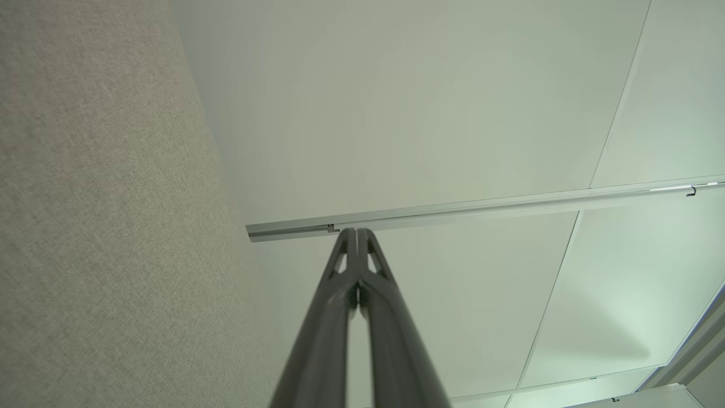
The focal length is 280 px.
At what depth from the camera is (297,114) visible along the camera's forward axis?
63.2 centimetres

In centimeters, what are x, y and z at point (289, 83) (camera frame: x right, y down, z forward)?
(-16.0, -29.1, 59.8)

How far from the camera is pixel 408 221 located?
31.65 inches

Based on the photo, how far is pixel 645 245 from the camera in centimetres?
91.2

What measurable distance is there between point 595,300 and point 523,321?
0.29 meters

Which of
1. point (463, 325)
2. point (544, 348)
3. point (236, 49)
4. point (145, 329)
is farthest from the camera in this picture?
point (544, 348)

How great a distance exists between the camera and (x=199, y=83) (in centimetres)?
57.6

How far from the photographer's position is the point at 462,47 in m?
0.59

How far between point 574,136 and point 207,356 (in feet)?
2.89

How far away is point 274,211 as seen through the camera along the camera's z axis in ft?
2.49

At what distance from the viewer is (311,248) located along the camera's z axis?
838mm

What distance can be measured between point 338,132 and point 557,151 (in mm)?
571

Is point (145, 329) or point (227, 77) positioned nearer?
point (145, 329)

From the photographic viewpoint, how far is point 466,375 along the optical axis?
1.25m

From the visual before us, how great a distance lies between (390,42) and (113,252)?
600 millimetres

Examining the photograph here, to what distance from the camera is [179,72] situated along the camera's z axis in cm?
30.6

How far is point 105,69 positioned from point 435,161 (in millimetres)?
647

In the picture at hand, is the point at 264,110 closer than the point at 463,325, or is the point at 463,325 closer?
the point at 264,110

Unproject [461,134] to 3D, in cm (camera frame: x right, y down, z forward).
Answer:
(24.4, -20.3, 68.1)

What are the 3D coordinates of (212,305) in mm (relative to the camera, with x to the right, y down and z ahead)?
(-163, 97, 297)

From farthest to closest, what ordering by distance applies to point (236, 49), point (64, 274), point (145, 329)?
point (236, 49) → point (145, 329) → point (64, 274)

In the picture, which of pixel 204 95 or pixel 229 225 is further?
pixel 204 95

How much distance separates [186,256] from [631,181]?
1.09m
